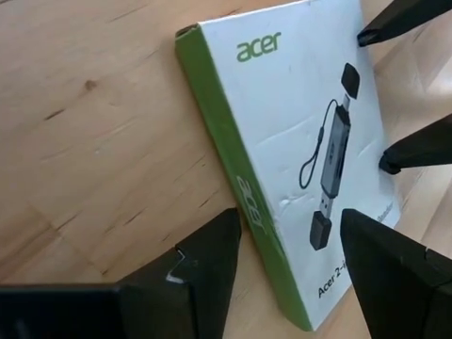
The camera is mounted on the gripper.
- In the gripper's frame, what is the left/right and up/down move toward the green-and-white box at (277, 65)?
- 0.7 cm left, 5.4 cm up
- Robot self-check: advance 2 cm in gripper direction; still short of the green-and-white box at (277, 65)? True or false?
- False
